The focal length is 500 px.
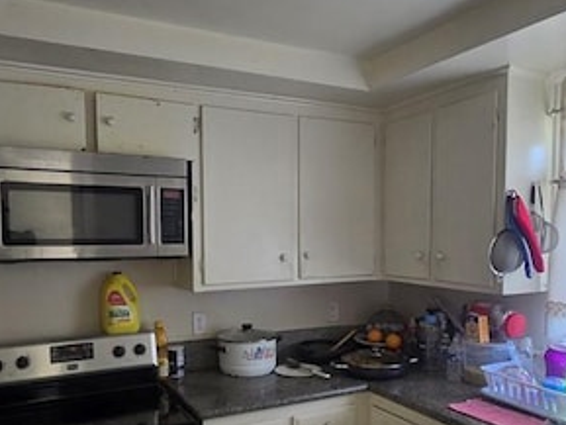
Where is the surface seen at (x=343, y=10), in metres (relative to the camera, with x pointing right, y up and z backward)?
(0.22, 0.72, -1.95)

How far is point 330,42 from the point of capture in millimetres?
2241

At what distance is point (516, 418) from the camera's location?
5.70 feet

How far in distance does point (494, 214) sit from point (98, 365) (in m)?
1.80

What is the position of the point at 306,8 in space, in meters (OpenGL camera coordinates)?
(0.09, 0.71, -1.92)

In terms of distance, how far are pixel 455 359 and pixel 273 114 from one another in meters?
1.46

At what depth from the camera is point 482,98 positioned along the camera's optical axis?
7.29ft

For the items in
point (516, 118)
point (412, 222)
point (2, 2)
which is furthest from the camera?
point (412, 222)

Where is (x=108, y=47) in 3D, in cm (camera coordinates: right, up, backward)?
(-63, 58, -191)

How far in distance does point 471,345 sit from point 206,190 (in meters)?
1.41

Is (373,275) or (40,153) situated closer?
(40,153)

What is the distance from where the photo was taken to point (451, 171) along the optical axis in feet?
7.67

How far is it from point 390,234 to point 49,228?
65.4 inches

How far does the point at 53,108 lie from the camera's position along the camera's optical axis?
2.02m

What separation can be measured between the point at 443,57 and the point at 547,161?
652 mm

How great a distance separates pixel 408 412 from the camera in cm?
200

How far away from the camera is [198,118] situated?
2.31 meters

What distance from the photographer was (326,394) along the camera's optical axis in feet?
6.88

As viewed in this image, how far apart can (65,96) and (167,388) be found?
4.24 feet

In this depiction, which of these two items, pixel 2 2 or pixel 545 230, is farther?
pixel 545 230

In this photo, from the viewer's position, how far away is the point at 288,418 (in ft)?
6.66

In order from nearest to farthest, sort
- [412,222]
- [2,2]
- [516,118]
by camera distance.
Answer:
[2,2], [516,118], [412,222]

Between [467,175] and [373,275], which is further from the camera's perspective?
[373,275]
